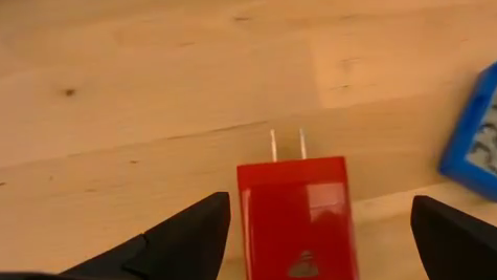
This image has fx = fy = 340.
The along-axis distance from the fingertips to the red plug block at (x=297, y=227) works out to 0.013m.
